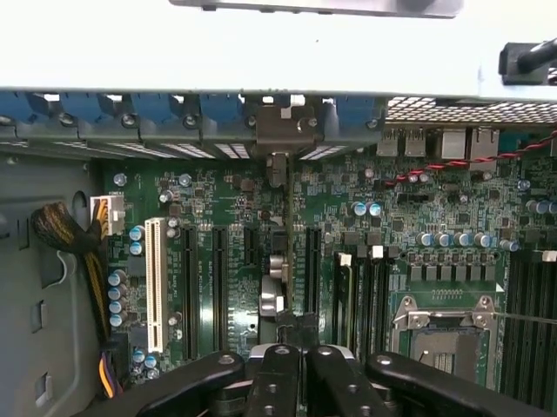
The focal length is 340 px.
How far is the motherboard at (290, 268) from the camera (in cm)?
23.3
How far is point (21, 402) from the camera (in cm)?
15.7
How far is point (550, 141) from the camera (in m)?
0.21
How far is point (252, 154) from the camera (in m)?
0.17
